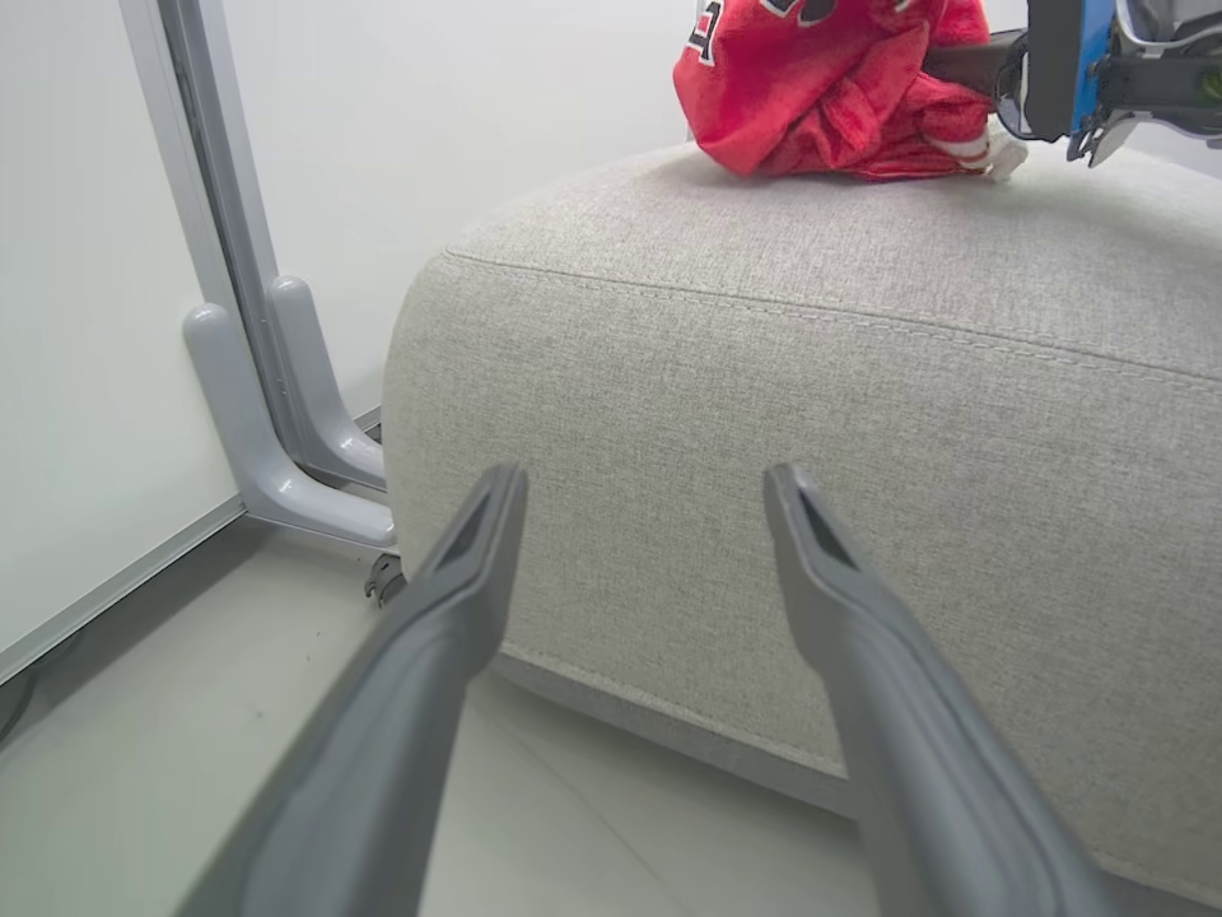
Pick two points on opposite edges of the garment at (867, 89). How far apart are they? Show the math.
Actual size ≈ 13.4 cm
Endpoints: (677, 89), (971, 89)
Apparent size = 971 - 677 = 294 px
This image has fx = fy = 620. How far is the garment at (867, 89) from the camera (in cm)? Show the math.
Depth = focal length * actual size / apparent size = 620 * 13.4 / 294 = 28.3 cm
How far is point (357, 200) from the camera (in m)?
0.58
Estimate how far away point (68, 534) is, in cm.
41.0
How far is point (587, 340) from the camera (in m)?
0.27
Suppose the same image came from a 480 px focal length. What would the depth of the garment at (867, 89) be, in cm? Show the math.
Depth = focal length * actual size / apparent size = 480 * 13.4 / 294 = 21.9 cm
